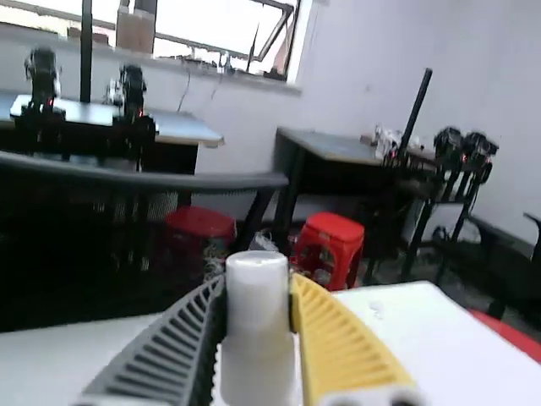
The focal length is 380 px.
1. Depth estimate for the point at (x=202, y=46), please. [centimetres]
approximately 196.3 centimetres
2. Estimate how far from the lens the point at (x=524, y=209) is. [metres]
approximately 2.202 metres
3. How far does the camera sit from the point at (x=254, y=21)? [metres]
approximately 2.020 metres
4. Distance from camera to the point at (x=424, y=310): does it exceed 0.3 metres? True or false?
true
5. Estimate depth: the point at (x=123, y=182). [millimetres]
approximately 599 millimetres
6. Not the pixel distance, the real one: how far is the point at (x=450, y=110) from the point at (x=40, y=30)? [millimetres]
approximately 2466 millimetres
